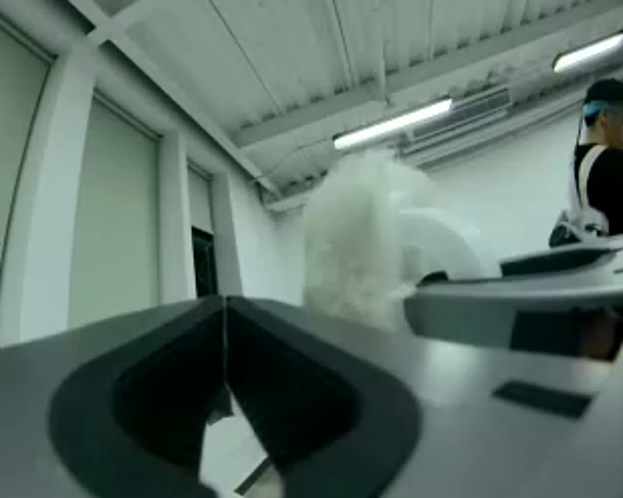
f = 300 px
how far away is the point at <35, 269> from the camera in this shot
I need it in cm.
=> 85.5 centimeters
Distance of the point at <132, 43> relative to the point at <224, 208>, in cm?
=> 182.9 centimeters
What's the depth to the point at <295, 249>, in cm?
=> 434.4 centimeters
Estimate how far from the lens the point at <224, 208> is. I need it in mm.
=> 2899 millimeters
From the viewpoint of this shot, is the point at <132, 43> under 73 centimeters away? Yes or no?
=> No
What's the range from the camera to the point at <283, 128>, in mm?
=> 2735 millimeters
